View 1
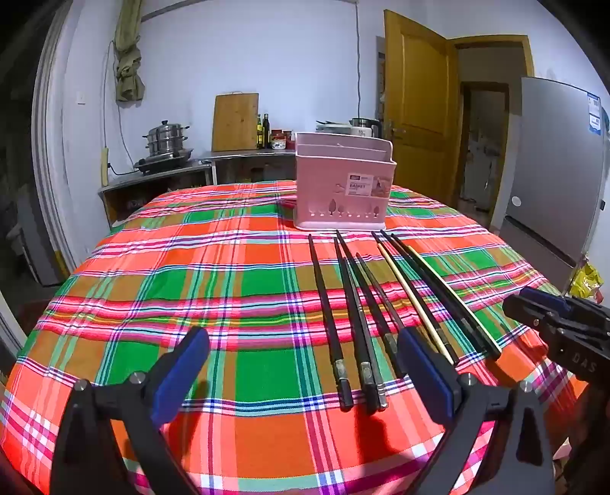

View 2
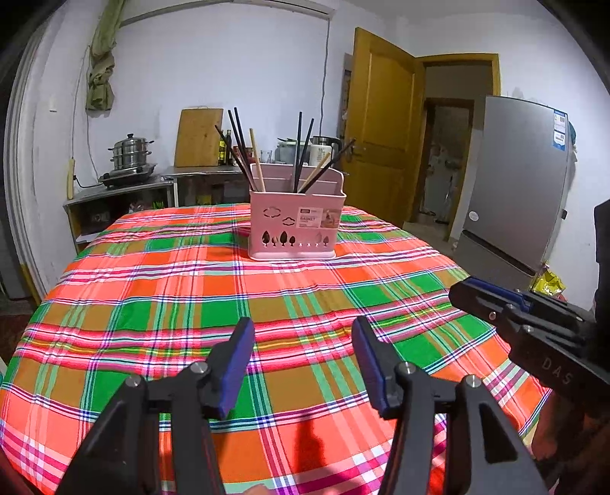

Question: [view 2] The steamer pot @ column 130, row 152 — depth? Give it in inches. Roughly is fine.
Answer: approximately 39 inches

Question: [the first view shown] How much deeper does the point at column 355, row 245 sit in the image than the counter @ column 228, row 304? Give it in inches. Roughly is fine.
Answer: approximately 4 inches

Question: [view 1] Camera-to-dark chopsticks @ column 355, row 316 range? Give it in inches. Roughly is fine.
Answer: approximately 8 inches

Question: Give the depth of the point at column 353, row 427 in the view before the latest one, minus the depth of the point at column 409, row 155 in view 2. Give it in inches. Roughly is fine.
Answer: -66 inches

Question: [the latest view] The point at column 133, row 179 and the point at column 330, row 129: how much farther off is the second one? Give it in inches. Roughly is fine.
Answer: approximately 30 inches

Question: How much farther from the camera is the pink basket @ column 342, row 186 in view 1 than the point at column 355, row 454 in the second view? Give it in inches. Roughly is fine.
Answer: 7 inches

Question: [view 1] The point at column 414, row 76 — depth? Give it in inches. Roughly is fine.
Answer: approximately 46 inches

